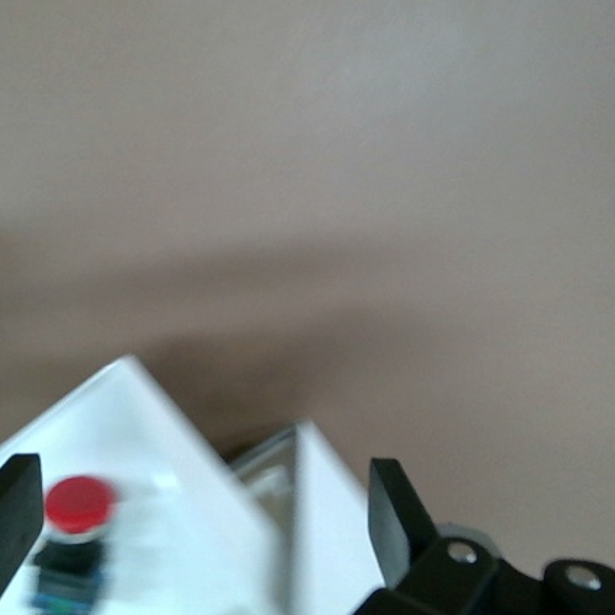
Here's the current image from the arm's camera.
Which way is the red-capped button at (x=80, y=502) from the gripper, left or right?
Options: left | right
left
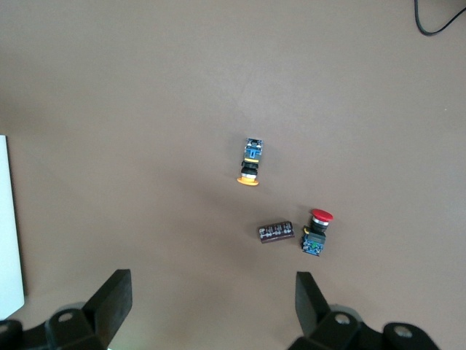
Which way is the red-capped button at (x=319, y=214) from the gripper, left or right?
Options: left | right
right
